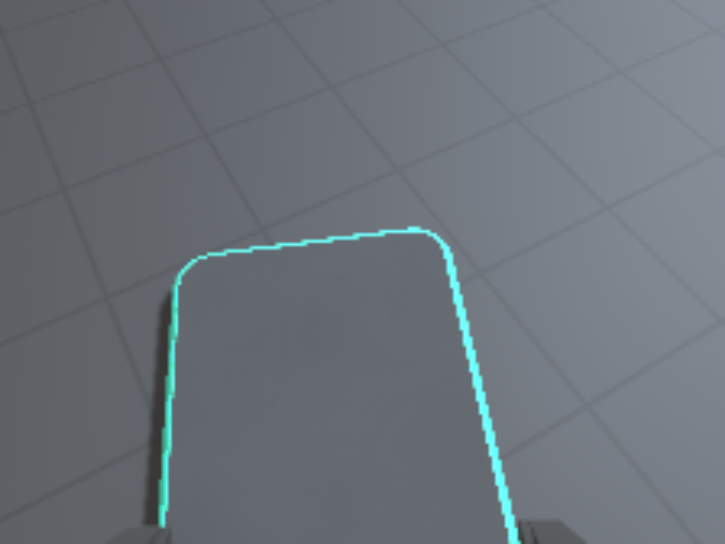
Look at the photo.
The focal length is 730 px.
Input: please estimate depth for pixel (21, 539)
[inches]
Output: ~7.0 inches.
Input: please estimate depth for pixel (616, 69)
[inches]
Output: ~10.2 inches.
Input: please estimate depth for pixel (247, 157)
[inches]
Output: ~9.6 inches.
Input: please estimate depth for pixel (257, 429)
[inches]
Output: ~7.1 inches.
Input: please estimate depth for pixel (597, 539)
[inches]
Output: ~6.6 inches.
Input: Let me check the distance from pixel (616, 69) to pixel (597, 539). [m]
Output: ~0.168 meters.
